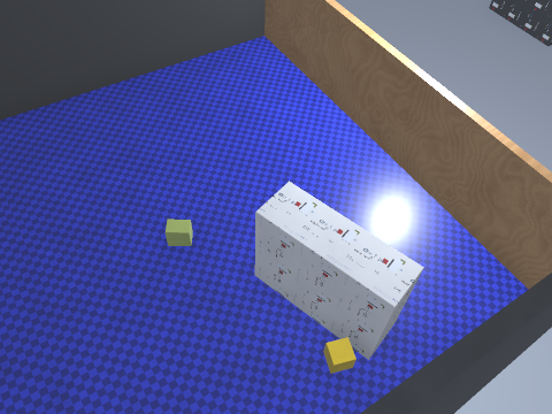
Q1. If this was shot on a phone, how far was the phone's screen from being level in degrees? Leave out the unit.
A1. 38

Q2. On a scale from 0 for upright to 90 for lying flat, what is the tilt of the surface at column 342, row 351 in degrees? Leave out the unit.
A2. 90

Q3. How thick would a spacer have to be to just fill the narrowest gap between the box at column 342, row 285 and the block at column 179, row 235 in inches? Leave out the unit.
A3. 6

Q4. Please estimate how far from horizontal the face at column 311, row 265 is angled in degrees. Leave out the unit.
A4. 90

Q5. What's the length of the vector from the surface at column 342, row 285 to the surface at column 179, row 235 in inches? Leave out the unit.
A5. 14

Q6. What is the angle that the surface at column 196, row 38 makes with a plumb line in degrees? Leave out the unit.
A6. 0

